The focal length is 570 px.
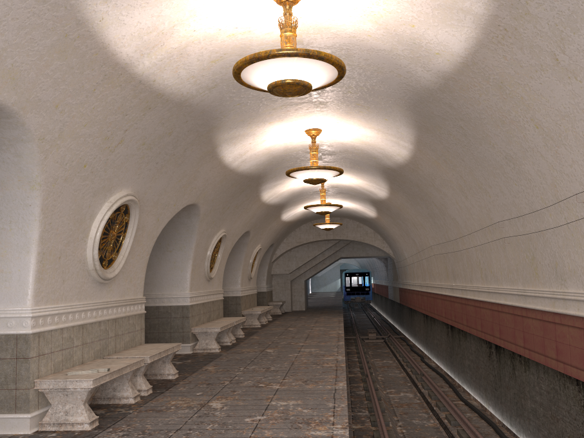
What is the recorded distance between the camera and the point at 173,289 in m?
11.7

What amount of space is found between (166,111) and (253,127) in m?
2.41

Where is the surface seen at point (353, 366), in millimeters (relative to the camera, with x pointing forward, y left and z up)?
(15869, -1729, -4114)

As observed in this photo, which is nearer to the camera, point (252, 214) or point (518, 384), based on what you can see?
point (518, 384)

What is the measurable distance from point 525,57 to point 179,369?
7196 mm

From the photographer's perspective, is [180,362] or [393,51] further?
[180,362]

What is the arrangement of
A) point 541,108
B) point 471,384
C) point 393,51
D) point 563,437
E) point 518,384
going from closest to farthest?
1. point 541,108
2. point 393,51
3. point 563,437
4. point 518,384
5. point 471,384

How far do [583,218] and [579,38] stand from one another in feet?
6.83

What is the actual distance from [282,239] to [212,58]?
17914 mm

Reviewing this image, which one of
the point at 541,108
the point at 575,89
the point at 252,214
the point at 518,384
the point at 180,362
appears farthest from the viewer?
the point at 252,214

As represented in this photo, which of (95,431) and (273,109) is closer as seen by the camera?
(95,431)

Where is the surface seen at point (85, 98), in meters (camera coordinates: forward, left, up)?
(5.39, 1.92, 1.12)

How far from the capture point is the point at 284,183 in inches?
561

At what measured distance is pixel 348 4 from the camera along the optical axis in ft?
17.5

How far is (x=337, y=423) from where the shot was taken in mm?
5632

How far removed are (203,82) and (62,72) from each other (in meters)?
2.06

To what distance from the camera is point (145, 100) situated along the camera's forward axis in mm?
6233

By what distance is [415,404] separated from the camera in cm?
1139

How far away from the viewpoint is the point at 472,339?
444 inches

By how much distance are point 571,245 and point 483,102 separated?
175 centimetres

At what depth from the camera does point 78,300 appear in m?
6.79

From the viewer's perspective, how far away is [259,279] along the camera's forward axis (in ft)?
77.6

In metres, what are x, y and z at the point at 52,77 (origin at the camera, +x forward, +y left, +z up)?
(4.79, 1.98, 1.17)
